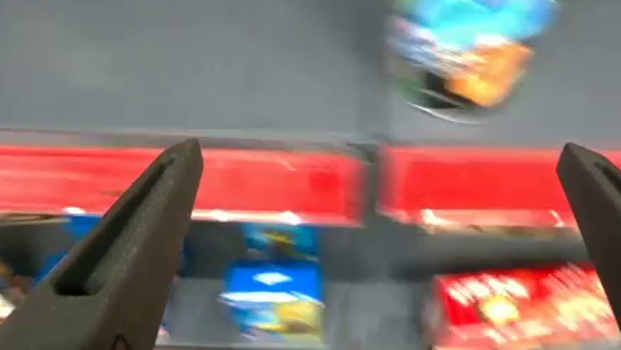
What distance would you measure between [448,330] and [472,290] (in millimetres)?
39

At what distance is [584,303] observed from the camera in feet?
1.245

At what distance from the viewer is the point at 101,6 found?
30.7 centimetres

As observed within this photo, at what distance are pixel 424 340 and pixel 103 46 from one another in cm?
32.8

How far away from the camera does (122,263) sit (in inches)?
3.35

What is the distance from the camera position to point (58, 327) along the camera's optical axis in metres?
0.074

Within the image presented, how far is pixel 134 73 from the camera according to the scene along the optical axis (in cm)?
28.2

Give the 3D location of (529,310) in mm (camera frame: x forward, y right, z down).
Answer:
(365, 179, 111)

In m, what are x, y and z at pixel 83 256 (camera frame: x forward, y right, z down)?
(0.086, -0.040, 0.015)

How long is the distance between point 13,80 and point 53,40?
3.5 cm

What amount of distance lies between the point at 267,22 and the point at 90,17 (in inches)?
4.34

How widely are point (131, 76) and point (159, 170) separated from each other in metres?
0.195

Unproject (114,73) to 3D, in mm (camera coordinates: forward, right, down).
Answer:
(281, -114, -60)

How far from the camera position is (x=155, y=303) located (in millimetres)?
97

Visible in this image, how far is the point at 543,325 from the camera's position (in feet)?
1.218

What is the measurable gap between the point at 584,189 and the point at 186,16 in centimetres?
26.3

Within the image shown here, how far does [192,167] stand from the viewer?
117 mm

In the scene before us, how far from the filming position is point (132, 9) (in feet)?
1.002
